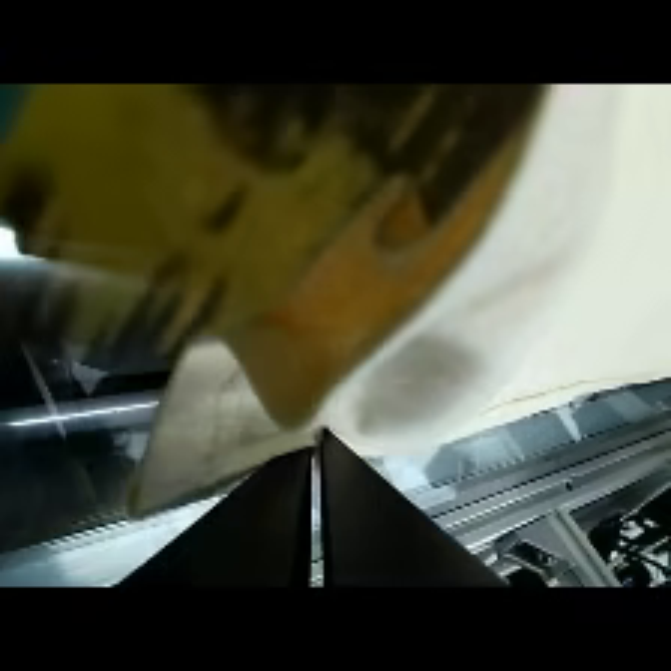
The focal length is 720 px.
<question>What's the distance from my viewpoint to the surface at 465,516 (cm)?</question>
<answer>37.1 cm, roughly.</answer>
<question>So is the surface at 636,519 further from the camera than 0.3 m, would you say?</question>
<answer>yes</answer>
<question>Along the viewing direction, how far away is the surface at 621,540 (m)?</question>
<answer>Somewhere near 0.661 m.</answer>
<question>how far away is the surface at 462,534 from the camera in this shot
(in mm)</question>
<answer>The surface at 462,534 sits about 371 mm away.</answer>
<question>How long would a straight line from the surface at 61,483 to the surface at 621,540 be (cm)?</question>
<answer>62.9 cm or so.</answer>
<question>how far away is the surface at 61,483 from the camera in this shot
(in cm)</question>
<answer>The surface at 61,483 sits about 15.1 cm away.</answer>
